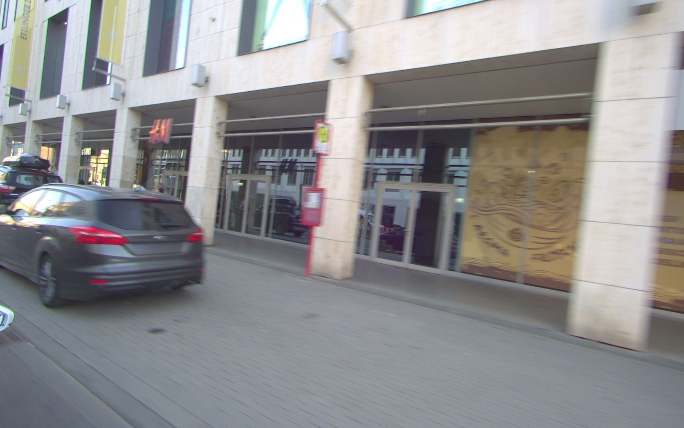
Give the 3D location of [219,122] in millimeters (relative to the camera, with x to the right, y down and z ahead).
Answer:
(-3659, -2861, 10395)

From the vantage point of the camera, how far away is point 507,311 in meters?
6.38

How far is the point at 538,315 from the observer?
20.8ft

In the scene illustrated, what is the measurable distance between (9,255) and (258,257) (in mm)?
5301

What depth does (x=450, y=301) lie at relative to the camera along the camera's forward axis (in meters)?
6.69

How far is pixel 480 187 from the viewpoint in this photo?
9208 mm

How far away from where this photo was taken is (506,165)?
8910 millimetres

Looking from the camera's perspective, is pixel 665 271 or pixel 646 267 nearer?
pixel 646 267

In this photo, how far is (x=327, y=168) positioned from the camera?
25.7ft

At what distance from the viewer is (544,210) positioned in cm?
843

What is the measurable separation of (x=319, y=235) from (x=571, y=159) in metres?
6.08

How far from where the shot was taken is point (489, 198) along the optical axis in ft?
29.7

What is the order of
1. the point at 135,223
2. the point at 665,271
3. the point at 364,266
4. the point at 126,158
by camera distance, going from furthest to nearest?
the point at 126,158
the point at 364,266
the point at 665,271
the point at 135,223

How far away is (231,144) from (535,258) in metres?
14.4

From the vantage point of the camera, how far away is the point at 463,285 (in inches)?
350

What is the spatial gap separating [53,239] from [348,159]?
5.12 meters

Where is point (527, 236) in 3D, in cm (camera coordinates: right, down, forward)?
(447, 30, 856)

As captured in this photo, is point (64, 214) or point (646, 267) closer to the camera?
point (64, 214)

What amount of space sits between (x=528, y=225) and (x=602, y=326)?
3865 mm

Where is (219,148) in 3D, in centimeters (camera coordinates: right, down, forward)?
(-371, -215, 1050)

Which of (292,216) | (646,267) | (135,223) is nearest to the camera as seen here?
(135,223)

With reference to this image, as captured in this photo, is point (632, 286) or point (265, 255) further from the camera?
point (265, 255)

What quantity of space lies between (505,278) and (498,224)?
1304mm
